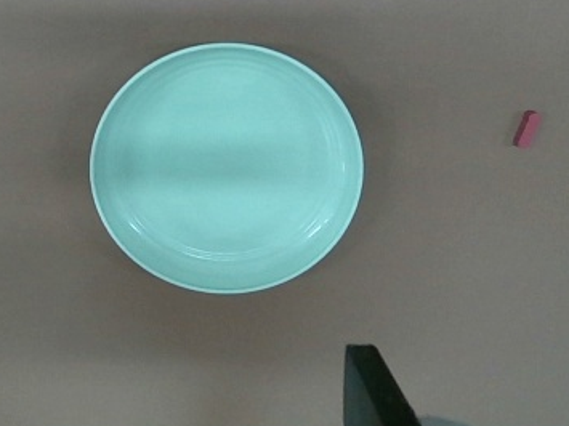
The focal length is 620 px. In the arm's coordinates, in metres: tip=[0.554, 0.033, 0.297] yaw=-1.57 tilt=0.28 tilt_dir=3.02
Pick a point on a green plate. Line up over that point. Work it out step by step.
Green plate: at (226, 160)
Where the gripper would land: (200, 63)
Offset right in the picture ≈ 0.018 m
Offset up in the picture ≈ -0.076 m
Picture right, in the arm's axes = (cos(yaw), sin(yaw)) = (cos(-1.57), sin(-1.57)) = (0.001, -1.000)
Picture up, in the arm's axes = (-sin(yaw), cos(yaw)) = (1.000, 0.001)
Move = offset right × picture right + offset up × picture up = 0.018 × (0.001, -1.000) + (-0.076) × (1.000, 0.001) = (-0.076, -0.018) m
Goal = tip + move = (0.554, 0.033) + (-0.076, -0.018) = (0.478, 0.015) m
Length of the move = √((-0.076)² + (-0.018)²) = 0.078 m
Lined up to begin with (within 0.02 m)? 0.078 ≥ 0.02, so no
